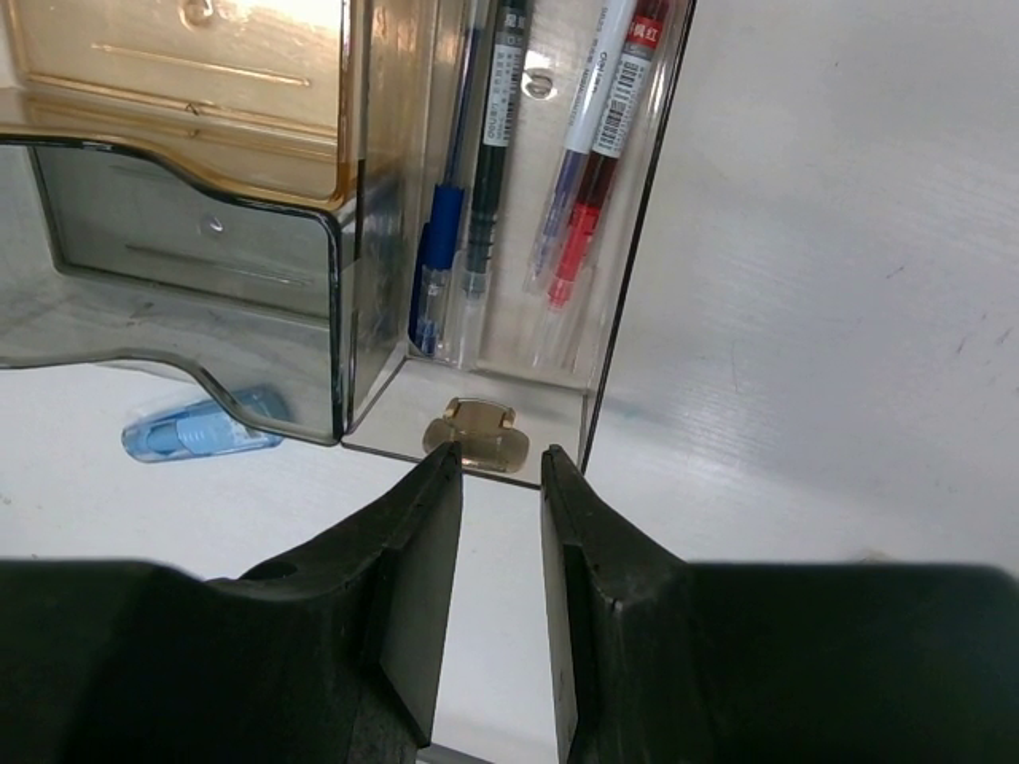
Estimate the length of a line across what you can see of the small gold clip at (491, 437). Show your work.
Physical size ≈ 3.6 cm
Edge pixels: (432, 423), (528, 447)
Apparent size = √((528 − 432)² + (447 − 423)²) = 99 px
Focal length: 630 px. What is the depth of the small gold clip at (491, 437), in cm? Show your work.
Distance from the camera = focal length × physical size ÷ apparent size = 630 × 3.6 ÷ 99 = 22.9 cm
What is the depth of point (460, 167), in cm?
21.5
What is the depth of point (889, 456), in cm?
24.5
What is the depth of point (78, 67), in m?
0.223
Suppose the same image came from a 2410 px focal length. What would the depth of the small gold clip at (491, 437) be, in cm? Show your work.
Distance from the camera = focal length × physical size ÷ apparent size = 2410 × 3.6 ÷ 99 = 87.6 cm
